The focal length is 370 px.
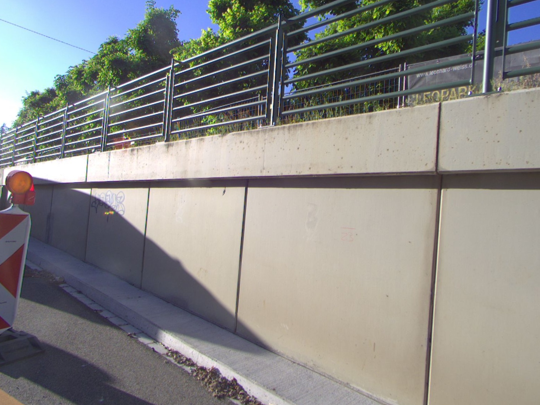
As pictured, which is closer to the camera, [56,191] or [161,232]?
[161,232]

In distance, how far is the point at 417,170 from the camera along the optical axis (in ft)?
9.01

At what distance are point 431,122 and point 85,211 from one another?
20.2ft

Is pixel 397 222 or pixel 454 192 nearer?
pixel 454 192

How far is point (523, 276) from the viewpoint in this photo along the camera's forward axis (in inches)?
92.5

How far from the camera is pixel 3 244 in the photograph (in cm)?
805

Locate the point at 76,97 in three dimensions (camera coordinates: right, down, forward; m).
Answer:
(-12.45, -6.47, 23.62)

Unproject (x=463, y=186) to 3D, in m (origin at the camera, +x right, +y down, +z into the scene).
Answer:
(1.38, -0.11, 2.63)

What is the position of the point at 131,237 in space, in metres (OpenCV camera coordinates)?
(-2.11, 0.52, 5.57)

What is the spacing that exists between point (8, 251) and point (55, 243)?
0.96m

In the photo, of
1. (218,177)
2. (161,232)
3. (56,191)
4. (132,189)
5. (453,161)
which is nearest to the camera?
(453,161)

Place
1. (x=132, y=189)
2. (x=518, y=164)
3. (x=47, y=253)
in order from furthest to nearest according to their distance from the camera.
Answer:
1. (x=47, y=253)
2. (x=132, y=189)
3. (x=518, y=164)

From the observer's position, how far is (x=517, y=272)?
7.77ft

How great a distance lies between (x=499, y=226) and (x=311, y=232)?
1.51m

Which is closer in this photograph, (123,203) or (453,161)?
(453,161)

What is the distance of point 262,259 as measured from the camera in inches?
148

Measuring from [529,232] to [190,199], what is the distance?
3.54 m

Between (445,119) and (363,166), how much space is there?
2.25ft

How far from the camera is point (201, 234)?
14.7 ft

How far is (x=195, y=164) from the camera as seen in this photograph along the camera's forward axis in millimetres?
4504

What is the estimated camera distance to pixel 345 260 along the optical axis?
10.4 ft

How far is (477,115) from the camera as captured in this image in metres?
2.52

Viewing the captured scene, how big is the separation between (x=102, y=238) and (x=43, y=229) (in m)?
2.98
